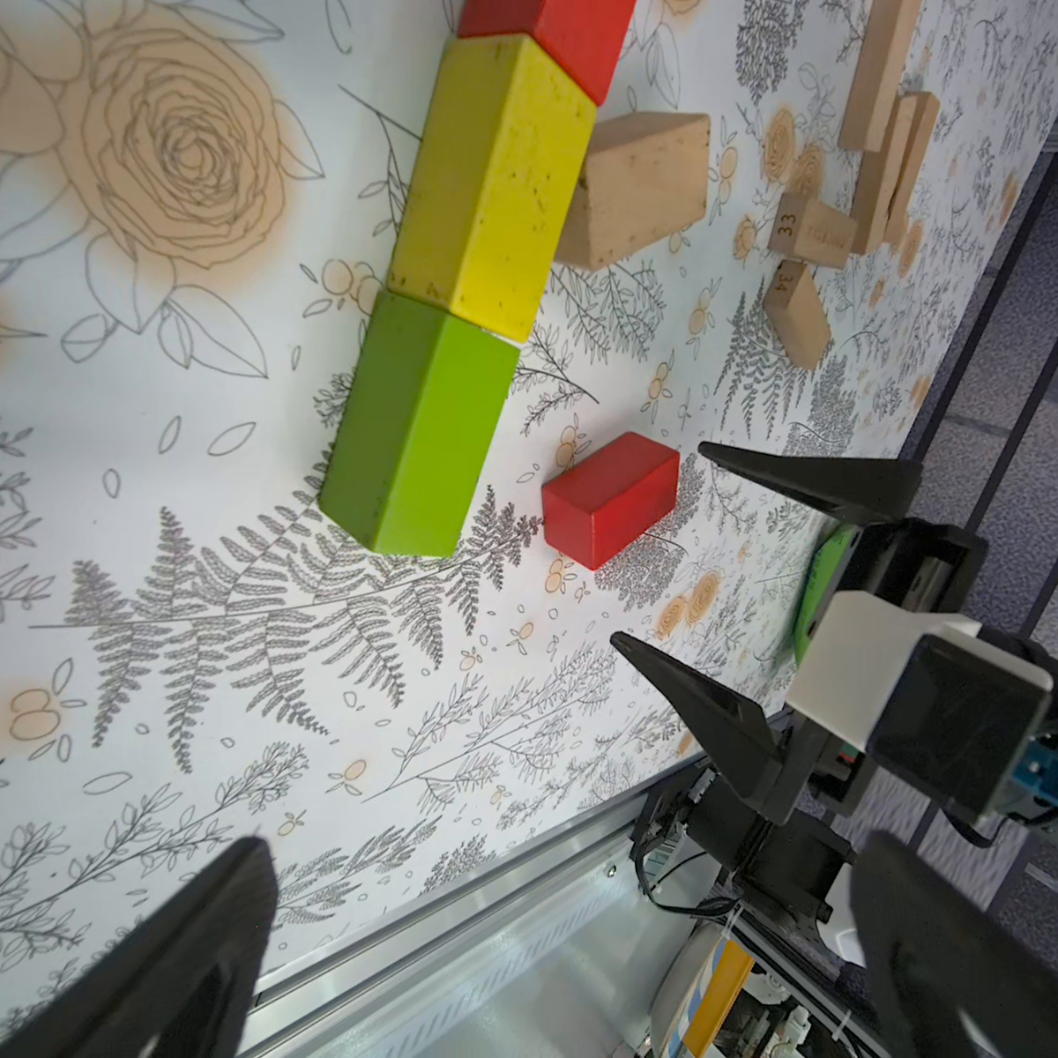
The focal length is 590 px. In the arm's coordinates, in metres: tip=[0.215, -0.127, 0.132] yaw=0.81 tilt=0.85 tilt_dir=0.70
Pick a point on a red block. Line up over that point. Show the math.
Red block: pixel (607, 501)
Where the gripper would land: (233, 565)
Offset right in the image ≈ 0.124 m
Offset up in the image ≈ -0.021 m, after correcting for the viewing angle (in raw pixels, the point is above the landing spot)
Image right, in the arm's axes = (cos(yaw), sin(yaw)) = (cos(0.81), sin(0.81)) = (0.689, 0.724)
Image up, in the arm's axes = (-sin(yaw), cos(yaw)) = (-0.724, 0.689)
Move = offset right · image right + offset up · image up = 0.124 · (0.689, 0.724) + (-0.021) · (-0.724, 0.689) = (0.101, 0.075) m
New position = tip + move = (0.215, -0.127) + (0.101, 0.075) = (0.316, -0.052) m
Length of the move = √(0.101² + 0.075²) = 0.126 m
Lined up to begin with (within 0.02 m)? 0.126 ≥ 0.02, so no
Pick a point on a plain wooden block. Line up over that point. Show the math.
Plain wooden block: pixel (795, 314)
Where the gripper would land: (233, 565)
Offset right in the image ≈ 0.292 m
Offset up in the image ≈ 0.015 m
Image right, in the arm's axes = (cos(yaw), sin(yaw)) = (cos(0.81), sin(0.81)) = (0.689, 0.724)
Image up, in the arm's axes = (-sin(yaw), cos(yaw)) = (-0.724, 0.689)
Move = offset right · image right + offset up · image up = 0.292 · (0.689, 0.724) + 0.015 · (-0.724, 0.689) = (0.190, 0.222) m
New position = tip + move = (0.215, -0.127) + (0.190, 0.222) = (0.405, 0.095) m
Length of the move = √(0.190² + 0.222²) = 0.292 m
Lined up to begin with (within 0.02 m)? 0.292 ≥ 0.02, so no
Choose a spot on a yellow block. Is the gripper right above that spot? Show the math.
Yellow block: pixel (507, 130)
Where the gripper would land: (233, 565)
Offset right in the image ≈ 0.074 m
Offset up in the image ≈ 0.094 m
Image right, in the arm's axes = (cos(yaw), sin(yaw)) = (cos(0.81), sin(0.81)) = (0.689, 0.724)
Image up, in the arm's axes = (-sin(yaw), cos(yaw)) = (-0.724, 0.689)
Move = offset right · image right + offset up · image up = 0.074 · (0.689, 0.724) + 0.094 · (-0.724, 0.689) = (-0.017, 0.118) m
New position = tip + move = (0.215, -0.127) + (-0.017, 0.118) = (0.198, -0.009) m
Length of the move = √((-0.017)² + 0.118²) = 0.119 m
Lined up (within 0.02 m)? 0.119 ≥ 0.02, so no
